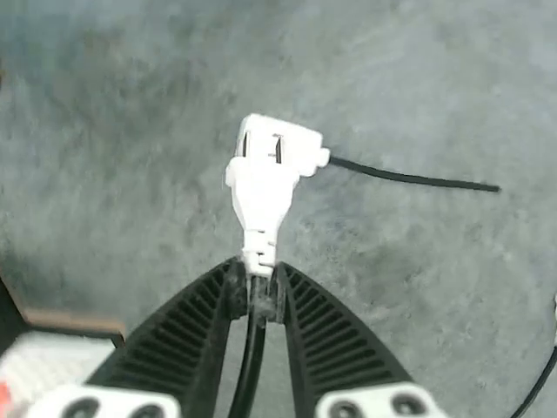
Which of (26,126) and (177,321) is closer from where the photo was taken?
(177,321)

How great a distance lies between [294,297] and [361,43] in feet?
0.645

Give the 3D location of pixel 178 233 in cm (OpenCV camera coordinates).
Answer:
(-7.0, 1.6, 25.3)

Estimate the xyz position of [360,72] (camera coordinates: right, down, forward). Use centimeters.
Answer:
(4.8, -8.9, 25.6)

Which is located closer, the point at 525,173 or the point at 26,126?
the point at 26,126

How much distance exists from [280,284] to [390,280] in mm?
185

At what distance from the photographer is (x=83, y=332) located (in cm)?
25.5

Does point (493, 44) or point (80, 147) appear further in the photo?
point (493, 44)

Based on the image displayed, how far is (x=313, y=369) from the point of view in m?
0.086

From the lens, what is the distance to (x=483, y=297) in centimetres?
30.6

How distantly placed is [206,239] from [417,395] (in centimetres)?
19.8

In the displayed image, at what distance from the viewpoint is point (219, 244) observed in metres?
0.260

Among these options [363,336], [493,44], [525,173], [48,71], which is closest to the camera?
[363,336]

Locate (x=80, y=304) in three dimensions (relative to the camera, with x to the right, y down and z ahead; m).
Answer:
(-0.132, 0.061, 0.251)

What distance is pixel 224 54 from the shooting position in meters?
0.239

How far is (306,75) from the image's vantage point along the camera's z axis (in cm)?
25.0

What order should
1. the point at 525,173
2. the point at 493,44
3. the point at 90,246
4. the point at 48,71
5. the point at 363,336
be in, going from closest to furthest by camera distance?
the point at 363,336
the point at 48,71
the point at 90,246
the point at 493,44
the point at 525,173

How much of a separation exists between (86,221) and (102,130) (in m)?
0.057

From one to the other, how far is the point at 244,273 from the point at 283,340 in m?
0.173

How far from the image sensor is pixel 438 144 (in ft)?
0.900

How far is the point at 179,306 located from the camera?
4.06 inches

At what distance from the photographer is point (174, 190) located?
0.247 meters

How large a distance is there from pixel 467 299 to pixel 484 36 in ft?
0.624
